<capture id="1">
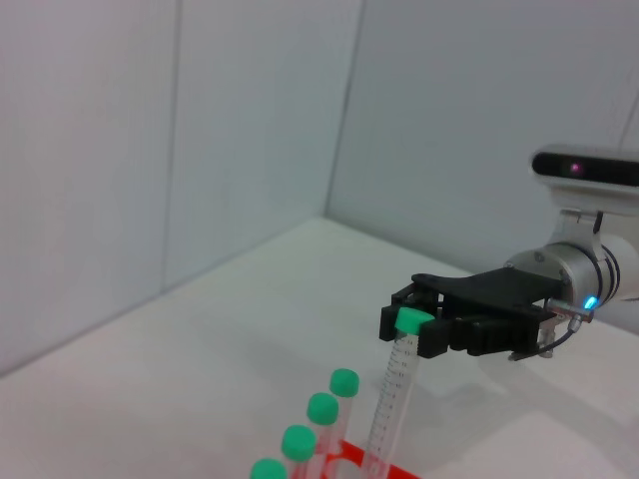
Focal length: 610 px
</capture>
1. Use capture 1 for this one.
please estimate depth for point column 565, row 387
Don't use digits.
sixty-eight centimetres
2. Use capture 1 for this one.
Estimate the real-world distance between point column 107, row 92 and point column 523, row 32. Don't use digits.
fifty-two centimetres
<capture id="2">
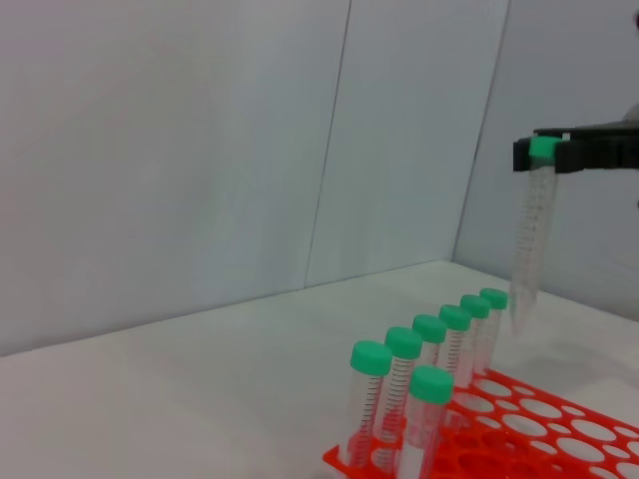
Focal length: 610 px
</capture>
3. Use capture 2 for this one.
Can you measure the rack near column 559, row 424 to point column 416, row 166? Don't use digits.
fifty-one centimetres
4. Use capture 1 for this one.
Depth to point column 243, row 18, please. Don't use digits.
sixty-five centimetres
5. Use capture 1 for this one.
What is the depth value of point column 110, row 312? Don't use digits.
sixty-four centimetres
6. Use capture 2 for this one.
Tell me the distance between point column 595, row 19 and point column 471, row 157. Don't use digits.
twenty-six centimetres
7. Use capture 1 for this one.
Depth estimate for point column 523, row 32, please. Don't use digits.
seventy-seven centimetres
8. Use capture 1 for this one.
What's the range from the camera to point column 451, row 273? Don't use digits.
eighty-seven centimetres
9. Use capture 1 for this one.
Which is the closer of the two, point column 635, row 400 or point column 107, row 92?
point column 107, row 92
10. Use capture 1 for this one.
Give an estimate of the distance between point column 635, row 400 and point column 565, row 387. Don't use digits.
eight centimetres
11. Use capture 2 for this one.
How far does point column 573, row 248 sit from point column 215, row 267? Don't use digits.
fifty-six centimetres
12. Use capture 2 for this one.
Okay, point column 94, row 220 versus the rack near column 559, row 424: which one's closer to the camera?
the rack near column 559, row 424
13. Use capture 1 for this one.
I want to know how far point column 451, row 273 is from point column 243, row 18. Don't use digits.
forty-five centimetres
